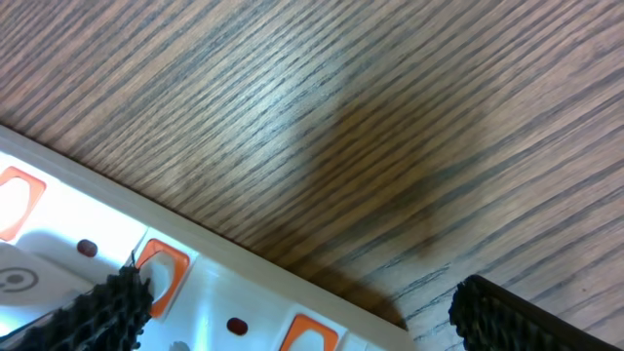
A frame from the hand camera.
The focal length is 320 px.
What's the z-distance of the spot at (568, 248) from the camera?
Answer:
108 millimeters
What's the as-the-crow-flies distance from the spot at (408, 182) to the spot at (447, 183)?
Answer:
13 millimeters
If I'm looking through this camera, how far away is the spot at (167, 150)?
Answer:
116 millimeters
